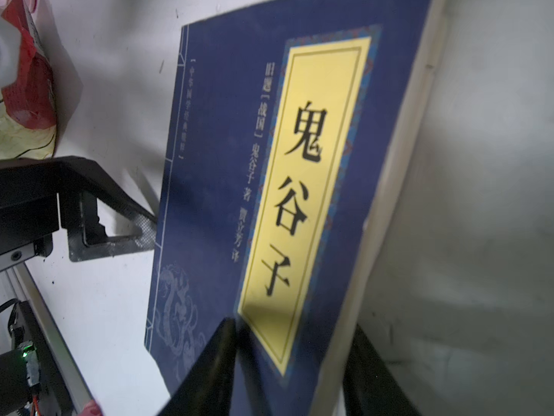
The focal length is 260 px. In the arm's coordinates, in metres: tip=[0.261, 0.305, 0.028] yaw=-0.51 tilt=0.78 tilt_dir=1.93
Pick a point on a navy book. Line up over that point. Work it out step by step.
Navy book: at (305, 75)
Where the gripper would land: (284, 330)
Offset right in the picture ≈ 0.014 m
Offset up in the picture ≈ 0.082 m
Picture right, in the arm's axes = (cos(yaw), sin(yaw)) = (cos(-0.51), sin(-0.51)) = (0.873, -0.488)
Picture up, in the arm's axes = (-sin(yaw), cos(yaw)) = (0.488, 0.873)
Move = offset right × picture right + offset up × picture up = 0.014 × (0.873, -0.488) + 0.082 × (0.488, 0.873) = (0.052, 0.065) m
Target = tip + move = (0.261, 0.305) + (0.052, 0.065) = (0.313, 0.370) m
Distance to move = √(0.052² + 0.065²) = 0.083 m
Lined up before moving (within 0.02 m)? 0.083 ≥ 0.02, so no
